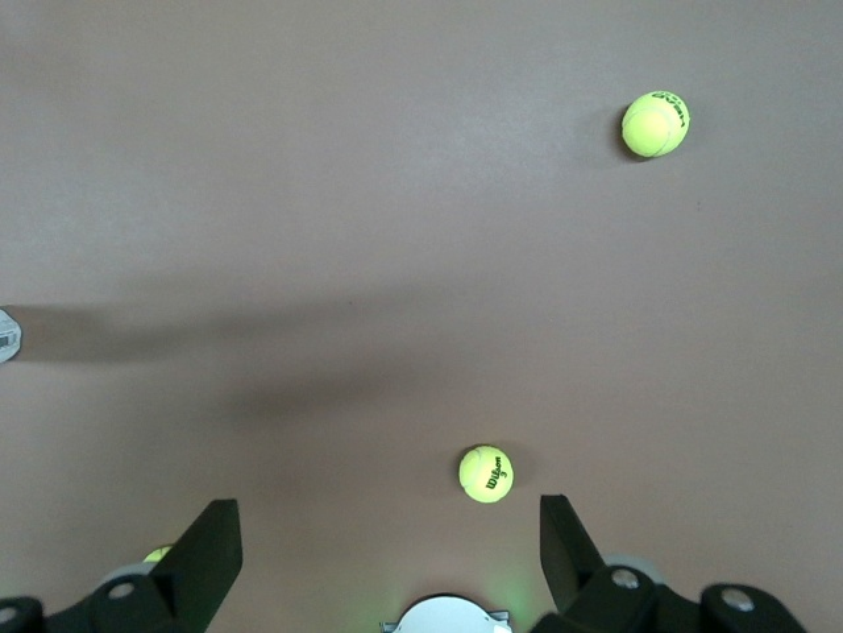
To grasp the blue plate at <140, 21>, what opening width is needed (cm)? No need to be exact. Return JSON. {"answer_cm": null}
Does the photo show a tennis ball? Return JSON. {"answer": true}
